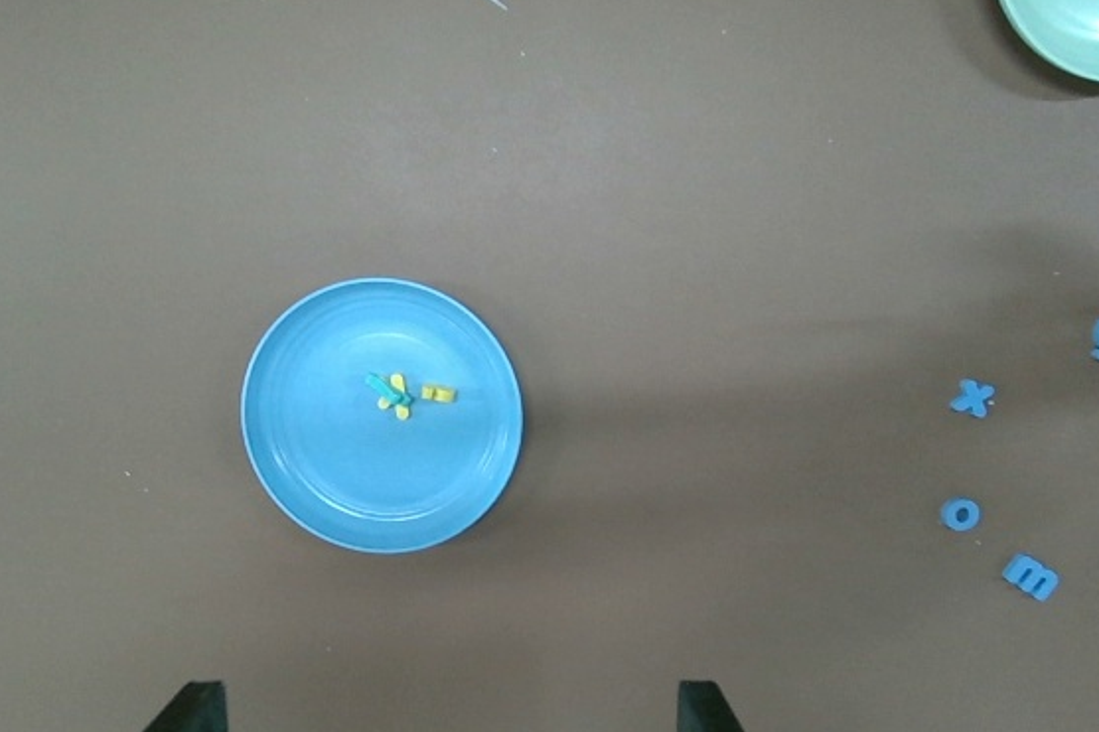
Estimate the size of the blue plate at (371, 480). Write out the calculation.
True size ≈ 19.6 cm
Edge pixels: (243, 415), (521, 415)
Size in the image = 521 - 243 = 278 px
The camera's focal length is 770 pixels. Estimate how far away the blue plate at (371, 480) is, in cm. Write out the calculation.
Depth = focal length × true size / size in the image = 770 × 19.6 / 278 = 54.3 cm
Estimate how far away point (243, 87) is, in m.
0.520
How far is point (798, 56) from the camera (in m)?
0.514
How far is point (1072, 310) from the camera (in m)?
0.543
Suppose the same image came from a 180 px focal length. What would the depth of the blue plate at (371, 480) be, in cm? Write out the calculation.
Depth = focal length × true size / size in the image = 180 × 19.6 / 278 = 12.7 cm
